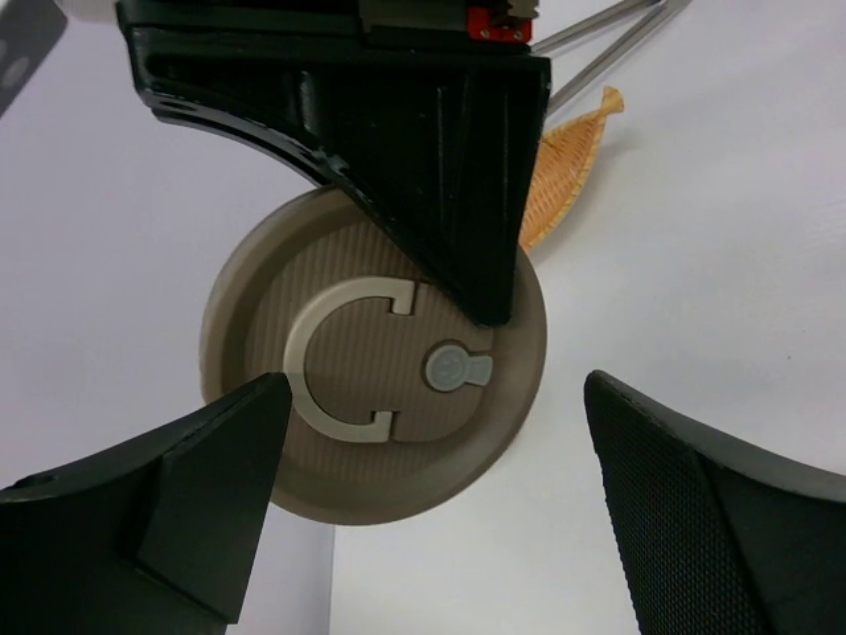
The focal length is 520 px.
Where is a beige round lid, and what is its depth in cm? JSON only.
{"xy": [413, 397], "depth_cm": 17.2}
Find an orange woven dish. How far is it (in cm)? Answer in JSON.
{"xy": [569, 148], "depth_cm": 51.2}
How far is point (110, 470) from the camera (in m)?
0.08
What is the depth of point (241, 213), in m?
0.69
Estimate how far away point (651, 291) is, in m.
0.45
